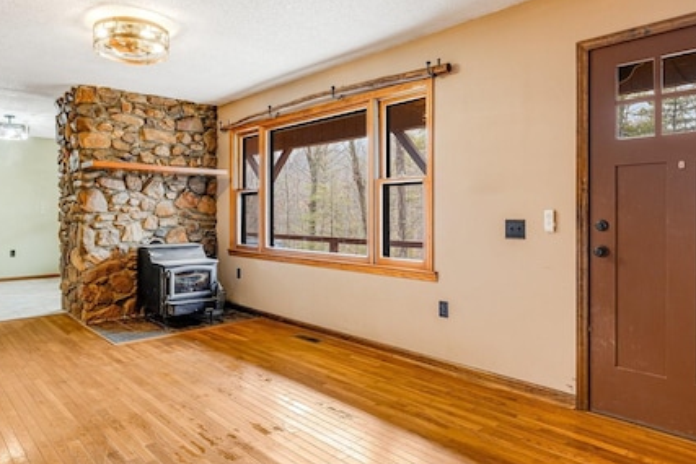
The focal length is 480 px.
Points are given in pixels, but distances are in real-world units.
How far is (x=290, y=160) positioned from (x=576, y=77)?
9.47 ft

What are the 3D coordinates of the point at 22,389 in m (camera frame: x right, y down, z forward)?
(-2.11, 1.03, 2.88)

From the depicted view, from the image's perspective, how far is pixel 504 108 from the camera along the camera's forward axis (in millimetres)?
3244

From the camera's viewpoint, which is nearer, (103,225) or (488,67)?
(488,67)

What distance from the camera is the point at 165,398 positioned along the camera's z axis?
2.86 meters

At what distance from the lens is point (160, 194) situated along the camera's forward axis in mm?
5293

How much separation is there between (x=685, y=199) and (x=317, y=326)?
2969 mm

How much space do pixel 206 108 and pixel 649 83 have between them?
445 centimetres

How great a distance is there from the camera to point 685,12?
2606 mm

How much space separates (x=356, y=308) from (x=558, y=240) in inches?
69.8

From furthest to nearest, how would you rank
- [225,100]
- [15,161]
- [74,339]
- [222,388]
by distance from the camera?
[15,161] → [225,100] → [74,339] → [222,388]

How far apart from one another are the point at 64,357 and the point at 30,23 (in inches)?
98.2

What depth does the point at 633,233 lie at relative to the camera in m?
2.80

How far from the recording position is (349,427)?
2.59m

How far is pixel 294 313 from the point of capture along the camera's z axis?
481 cm

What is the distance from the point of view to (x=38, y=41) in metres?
3.36

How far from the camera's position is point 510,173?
3.23 metres

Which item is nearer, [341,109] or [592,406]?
[592,406]

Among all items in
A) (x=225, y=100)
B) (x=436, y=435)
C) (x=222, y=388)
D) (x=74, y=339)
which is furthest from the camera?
(x=225, y=100)

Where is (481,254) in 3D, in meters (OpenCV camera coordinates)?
(0.88, 0.15, 3.38)

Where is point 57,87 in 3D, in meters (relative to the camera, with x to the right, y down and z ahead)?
(-3.00, -1.50, 4.60)

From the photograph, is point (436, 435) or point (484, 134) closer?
point (436, 435)

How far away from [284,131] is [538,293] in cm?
305
